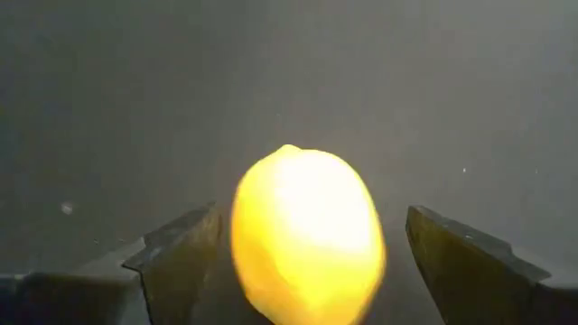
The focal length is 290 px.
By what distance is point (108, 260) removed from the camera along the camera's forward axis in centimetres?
6.3

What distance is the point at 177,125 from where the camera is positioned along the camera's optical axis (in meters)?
0.178

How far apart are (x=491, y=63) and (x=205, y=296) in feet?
0.671

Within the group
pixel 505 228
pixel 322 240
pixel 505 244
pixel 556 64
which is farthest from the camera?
pixel 556 64

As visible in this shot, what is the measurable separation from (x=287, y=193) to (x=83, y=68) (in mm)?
189

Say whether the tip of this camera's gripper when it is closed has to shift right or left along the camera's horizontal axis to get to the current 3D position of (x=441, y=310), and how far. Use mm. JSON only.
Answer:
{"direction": "right", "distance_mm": 34}

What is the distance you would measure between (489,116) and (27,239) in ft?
0.868

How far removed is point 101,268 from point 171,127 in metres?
0.131

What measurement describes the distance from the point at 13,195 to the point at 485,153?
0.877ft

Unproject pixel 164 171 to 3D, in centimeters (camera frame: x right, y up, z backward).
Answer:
(-7.2, -0.5, -16.8)

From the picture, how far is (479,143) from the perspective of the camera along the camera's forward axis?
0.156m

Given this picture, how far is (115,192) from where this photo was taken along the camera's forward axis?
0.166m

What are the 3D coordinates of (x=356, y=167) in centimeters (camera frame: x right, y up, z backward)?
(3.5, -0.2, -15.8)

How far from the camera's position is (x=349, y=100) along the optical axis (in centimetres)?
17.3

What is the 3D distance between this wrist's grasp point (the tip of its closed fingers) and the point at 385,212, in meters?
0.054

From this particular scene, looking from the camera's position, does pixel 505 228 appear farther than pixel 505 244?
Yes

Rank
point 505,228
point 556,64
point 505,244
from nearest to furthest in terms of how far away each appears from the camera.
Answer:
point 505,244, point 505,228, point 556,64

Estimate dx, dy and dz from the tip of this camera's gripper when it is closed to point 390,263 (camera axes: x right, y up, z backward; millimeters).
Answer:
(37, -29, -30)

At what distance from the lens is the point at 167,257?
68 mm

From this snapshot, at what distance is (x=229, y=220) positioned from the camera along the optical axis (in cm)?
15.4

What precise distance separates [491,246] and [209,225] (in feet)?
0.259

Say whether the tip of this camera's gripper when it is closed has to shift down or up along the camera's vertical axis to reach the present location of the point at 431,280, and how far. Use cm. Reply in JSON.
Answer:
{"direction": "down", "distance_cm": 1.8}

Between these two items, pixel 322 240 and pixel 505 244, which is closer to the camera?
pixel 505 244

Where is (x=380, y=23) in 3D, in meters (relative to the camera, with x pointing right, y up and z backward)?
(0.059, 0.092, -0.191)

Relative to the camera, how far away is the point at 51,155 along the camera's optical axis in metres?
0.179

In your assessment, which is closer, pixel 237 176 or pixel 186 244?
pixel 186 244

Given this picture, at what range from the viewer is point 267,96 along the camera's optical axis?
7.06 inches
